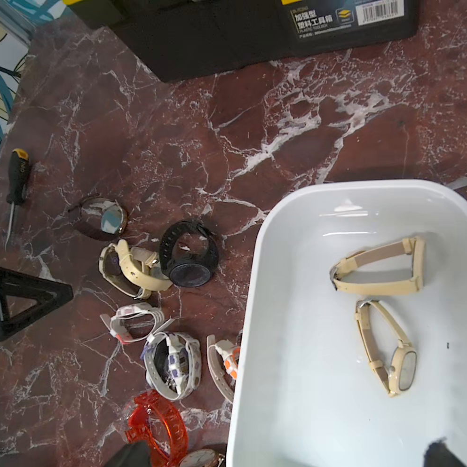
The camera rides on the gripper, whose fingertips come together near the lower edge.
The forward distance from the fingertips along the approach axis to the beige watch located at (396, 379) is 11.8 cm.
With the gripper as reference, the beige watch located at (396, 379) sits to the right.
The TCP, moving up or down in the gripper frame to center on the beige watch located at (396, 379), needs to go 8.0 cm down.
